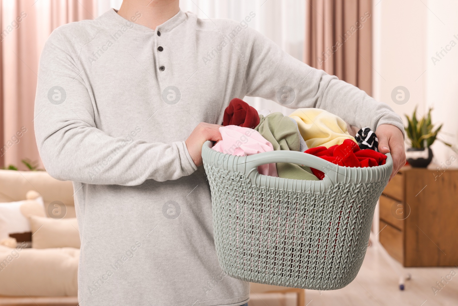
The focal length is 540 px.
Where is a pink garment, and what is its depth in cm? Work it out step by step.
Position in the image: (245, 145)
Opposite edges: (219, 130), (276, 166)
Size in pixels = sqrt((276 - 219)^2 + (166 - 130)^2) = 67 px
Physical size: about 14.5 cm
Depth = focal length * physical size / size in pixels = 540 * 14.5 / 67 = 116.9 cm
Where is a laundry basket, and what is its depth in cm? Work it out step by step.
Position in the image: (291, 218)
Opposite edges: (213, 208), (369, 228)
Size in pixels = sqrt((369 - 213)^2 + (228 - 208)^2) = 157 px
Physical size: about 33.0 cm
Depth = focal length * physical size / size in pixels = 540 * 33.0 / 157 = 113.5 cm
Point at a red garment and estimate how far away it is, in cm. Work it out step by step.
Position in the image: (347, 156)
Opposite edges: (304, 152), (386, 156)
Size in pixels = sqrt((386 - 304)^2 + (156 - 152)^2) = 82 px
Physical size: about 17.7 cm
Depth = focal length * physical size / size in pixels = 540 * 17.7 / 82 = 116.6 cm
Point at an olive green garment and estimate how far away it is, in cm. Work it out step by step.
Position in the image: (284, 141)
Opposite edges: (269, 114), (301, 179)
Size in pixels = sqrt((301 - 269)^2 + (179 - 114)^2) = 72 px
Physical size: about 16.2 cm
Depth = focal length * physical size / size in pixels = 540 * 16.2 / 72 = 121.5 cm
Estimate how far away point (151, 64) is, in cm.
133.1
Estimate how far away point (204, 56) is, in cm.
137.6
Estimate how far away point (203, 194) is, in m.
1.34
